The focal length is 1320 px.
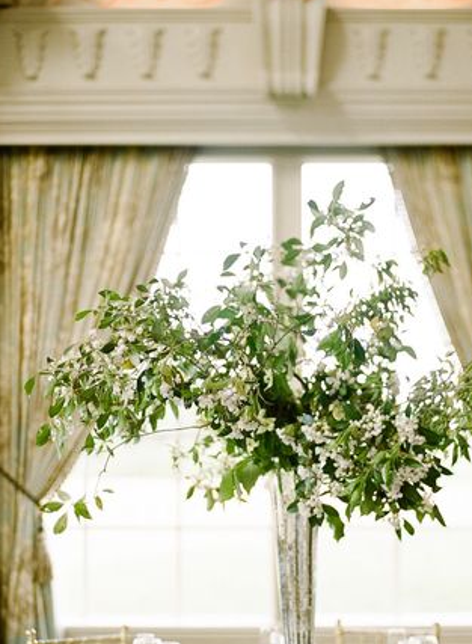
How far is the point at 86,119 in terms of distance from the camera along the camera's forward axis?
18.5 ft

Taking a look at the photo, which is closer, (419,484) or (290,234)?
(419,484)

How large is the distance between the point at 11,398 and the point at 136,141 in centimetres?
123

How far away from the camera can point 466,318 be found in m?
5.70

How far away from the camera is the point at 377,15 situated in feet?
18.6

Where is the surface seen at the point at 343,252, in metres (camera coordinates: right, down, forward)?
(0.27, -0.17, 3.32)

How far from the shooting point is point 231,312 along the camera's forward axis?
10.4 ft

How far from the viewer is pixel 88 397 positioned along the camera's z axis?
3.15 m

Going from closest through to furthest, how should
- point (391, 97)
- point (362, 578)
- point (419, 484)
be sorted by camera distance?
1. point (419, 484)
2. point (391, 97)
3. point (362, 578)

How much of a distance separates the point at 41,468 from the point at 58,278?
0.82 metres

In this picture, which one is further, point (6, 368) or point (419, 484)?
point (6, 368)

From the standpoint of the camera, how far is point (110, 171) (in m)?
5.77

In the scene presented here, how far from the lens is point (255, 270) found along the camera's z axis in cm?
331

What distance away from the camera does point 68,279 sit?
572 cm

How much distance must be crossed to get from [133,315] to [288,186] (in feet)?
9.10

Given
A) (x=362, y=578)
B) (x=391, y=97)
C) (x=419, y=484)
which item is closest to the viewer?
(x=419, y=484)

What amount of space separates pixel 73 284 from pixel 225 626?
1627mm

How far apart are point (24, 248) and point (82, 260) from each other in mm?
251

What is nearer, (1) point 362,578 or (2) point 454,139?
(2) point 454,139

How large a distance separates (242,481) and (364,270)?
9.32 ft

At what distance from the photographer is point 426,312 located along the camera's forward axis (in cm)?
583

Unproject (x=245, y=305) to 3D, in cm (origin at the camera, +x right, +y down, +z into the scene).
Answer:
(2, -4, 318)

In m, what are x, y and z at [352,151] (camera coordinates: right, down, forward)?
(0.51, -0.75, 5.81)
